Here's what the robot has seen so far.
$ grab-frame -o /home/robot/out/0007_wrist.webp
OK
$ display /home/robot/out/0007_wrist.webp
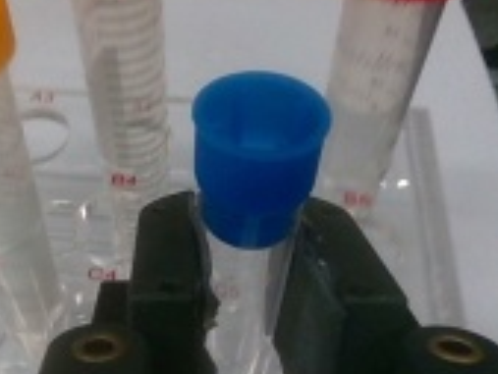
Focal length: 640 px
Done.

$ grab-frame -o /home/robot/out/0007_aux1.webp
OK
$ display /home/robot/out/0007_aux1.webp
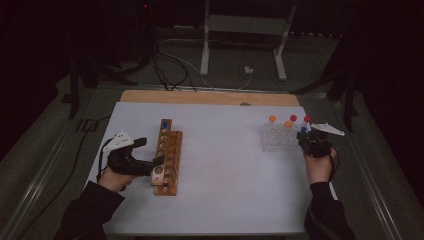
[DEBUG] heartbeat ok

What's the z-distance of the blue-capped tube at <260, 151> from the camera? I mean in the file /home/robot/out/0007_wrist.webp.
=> 64 millimetres.
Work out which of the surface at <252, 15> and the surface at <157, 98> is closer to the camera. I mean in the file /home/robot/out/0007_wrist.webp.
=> The surface at <157, 98>.
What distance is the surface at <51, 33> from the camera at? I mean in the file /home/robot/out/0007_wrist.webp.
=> 278 millimetres.
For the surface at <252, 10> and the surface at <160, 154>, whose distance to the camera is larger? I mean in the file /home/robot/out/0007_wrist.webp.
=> The surface at <252, 10>.
